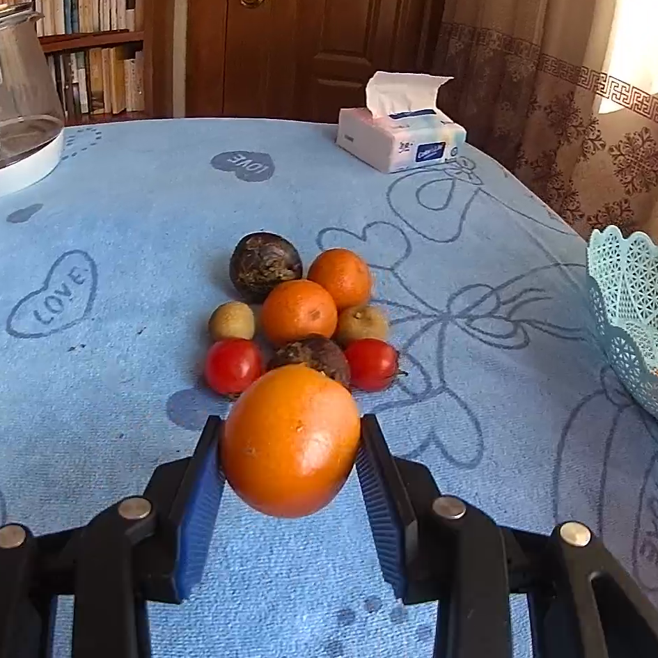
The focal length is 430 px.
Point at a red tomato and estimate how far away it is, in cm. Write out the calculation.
Pixel: (235, 361)
Edges: (205, 367), (264, 367)
Span in pixels = 264 − 205 = 59 px
Actual span ≈ 2.8 cm
Depth = focal length × actual span / span in pixels = 430 × 2.8 / 59 = 20.4 cm
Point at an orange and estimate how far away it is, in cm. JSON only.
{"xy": [290, 434], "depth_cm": 9.7}
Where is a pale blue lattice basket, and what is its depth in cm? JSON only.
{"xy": [657, 311], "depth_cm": 27.9}
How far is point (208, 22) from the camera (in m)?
1.11
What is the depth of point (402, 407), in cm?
21.0
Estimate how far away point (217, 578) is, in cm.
14.1
